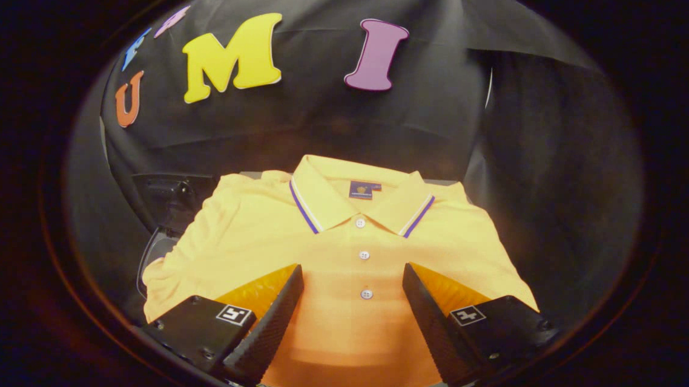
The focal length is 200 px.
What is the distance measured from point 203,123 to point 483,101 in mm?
901

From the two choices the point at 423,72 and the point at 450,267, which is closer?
the point at 450,267

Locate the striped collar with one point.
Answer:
(357,204)

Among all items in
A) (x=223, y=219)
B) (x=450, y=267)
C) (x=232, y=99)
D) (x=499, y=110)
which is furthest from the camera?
(x=232, y=99)

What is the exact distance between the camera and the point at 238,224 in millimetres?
182

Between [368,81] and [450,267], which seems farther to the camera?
[368,81]

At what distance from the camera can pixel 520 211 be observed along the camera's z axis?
0.348 m

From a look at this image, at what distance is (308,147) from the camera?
1.942ft

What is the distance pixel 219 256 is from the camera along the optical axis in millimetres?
147

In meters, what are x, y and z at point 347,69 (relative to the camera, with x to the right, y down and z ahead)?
(0.001, -0.384, 0.422)

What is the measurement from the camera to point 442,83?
40.6cm

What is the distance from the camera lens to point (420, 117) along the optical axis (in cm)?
49.2

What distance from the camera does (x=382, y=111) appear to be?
1.652 ft

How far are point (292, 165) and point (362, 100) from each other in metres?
0.329

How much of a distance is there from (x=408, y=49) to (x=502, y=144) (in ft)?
1.295

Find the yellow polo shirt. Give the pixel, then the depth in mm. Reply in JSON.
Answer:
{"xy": [339, 255], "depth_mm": 152}

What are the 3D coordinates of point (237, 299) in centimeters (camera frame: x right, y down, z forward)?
(-6.3, 7.0, 8.3)

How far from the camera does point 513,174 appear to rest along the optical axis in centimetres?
36.4

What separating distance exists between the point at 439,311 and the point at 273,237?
0.495 ft
